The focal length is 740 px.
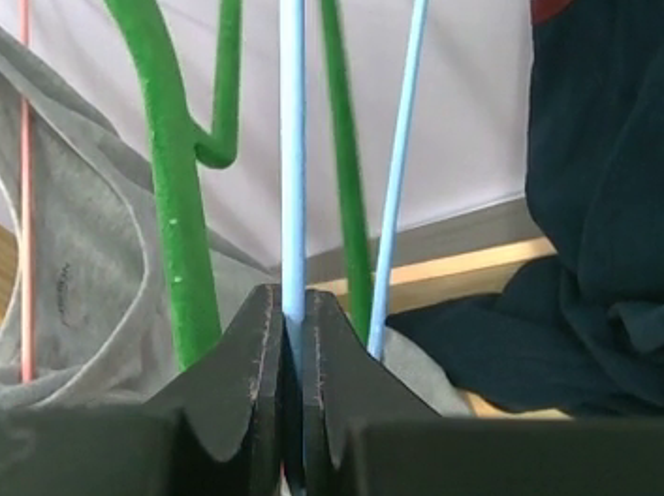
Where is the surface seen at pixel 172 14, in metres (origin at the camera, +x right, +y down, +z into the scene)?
(-0.109, -0.160, 0.493)

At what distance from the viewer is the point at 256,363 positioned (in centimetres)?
10.3

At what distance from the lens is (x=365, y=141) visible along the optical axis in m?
0.60

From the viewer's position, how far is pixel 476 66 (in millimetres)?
545

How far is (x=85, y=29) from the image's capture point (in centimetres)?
50.2

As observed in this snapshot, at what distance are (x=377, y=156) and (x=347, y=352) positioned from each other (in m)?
0.52

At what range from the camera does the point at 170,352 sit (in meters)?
0.37

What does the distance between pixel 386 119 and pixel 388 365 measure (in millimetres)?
194

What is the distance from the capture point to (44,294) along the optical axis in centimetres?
34.0

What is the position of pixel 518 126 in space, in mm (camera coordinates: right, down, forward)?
(150, -98, 598)

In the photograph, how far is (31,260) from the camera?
0.33 m

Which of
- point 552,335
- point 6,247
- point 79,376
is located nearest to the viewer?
point 79,376

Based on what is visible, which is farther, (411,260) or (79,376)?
(411,260)

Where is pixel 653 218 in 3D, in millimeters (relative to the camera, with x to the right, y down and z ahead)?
(164, -15, 380)

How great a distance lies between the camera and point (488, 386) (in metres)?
0.54

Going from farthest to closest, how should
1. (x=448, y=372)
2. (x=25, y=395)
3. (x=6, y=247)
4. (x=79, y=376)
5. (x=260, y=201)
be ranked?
1. (x=260, y=201)
2. (x=448, y=372)
3. (x=6, y=247)
4. (x=79, y=376)
5. (x=25, y=395)

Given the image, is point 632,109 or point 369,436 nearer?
point 369,436

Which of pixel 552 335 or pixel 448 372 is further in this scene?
pixel 448 372

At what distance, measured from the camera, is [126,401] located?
32.2 centimetres

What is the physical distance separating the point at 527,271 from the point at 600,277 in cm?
10.9

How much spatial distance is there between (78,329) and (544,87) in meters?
0.33

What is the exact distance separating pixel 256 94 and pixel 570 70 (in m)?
0.23

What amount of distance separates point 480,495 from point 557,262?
511 millimetres
